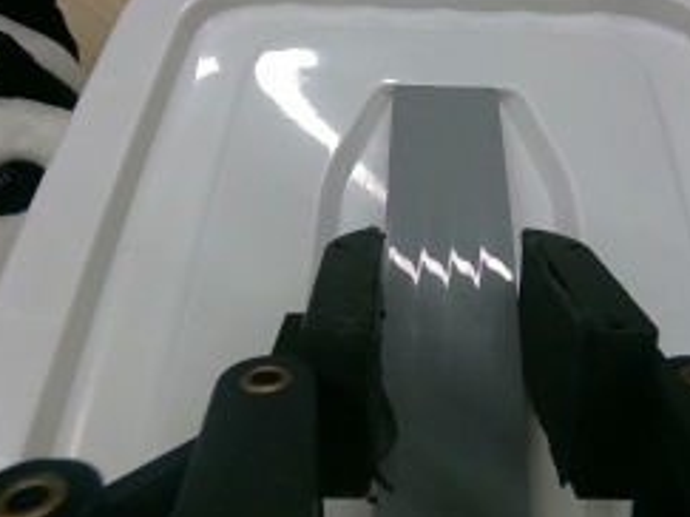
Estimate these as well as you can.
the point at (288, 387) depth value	6.9cm
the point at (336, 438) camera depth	7.9cm
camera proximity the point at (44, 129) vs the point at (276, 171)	The point at (276, 171)
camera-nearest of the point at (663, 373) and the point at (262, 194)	The point at (663, 373)
